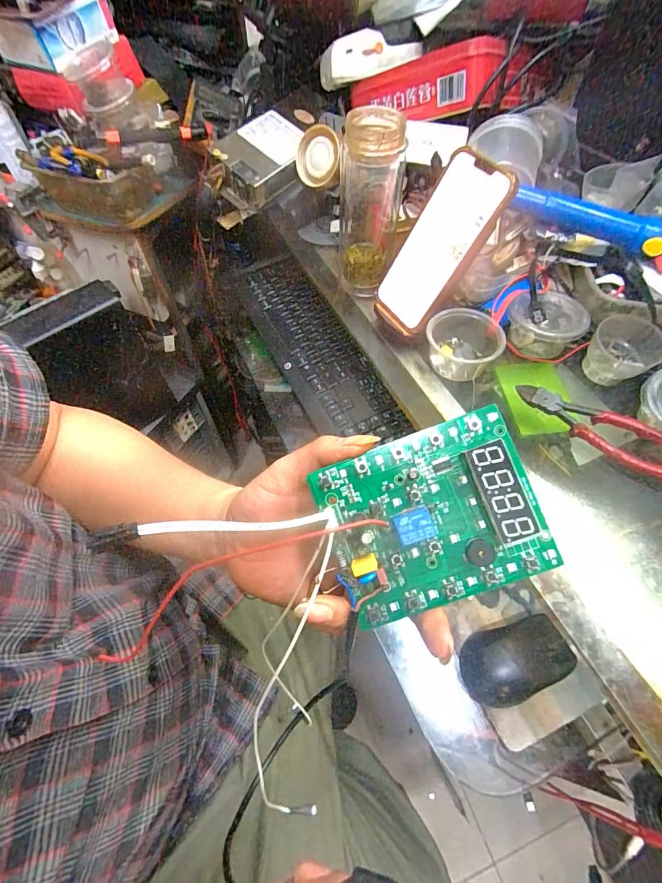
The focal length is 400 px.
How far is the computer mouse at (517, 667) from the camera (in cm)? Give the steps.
Edges: (464, 687), (560, 632)
Actual size across the line of sight ≈ 10.5 cm
Size in the image = √((560 − 464)² + (687 − 632)²) = 111 px
Distance = focal length × actual size ÷ size in the image = 400 × 10.5 ÷ 111 = 37.8 cm
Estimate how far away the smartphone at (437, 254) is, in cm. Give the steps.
Edges: (490, 162), (396, 333)
Actual size across the line of sight ≈ 19.8 cm
Size in the image = √((490 − 396)² + (333 − 162)²) = 195 px
Distance = focal length × actual size ÷ size in the image = 400 × 19.8 ÷ 195 = 40.6 cm
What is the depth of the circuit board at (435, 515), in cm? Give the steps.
Edges: (336, 580), (539, 505)
Actual size across the line of sight ≈ 11.5 cm
Size in the image = √((539 − 336)² + (580 − 505)²) = 216 px
Distance = focal length × actual size ÷ size in the image = 400 × 11.5 ÷ 216 = 21.3 cm
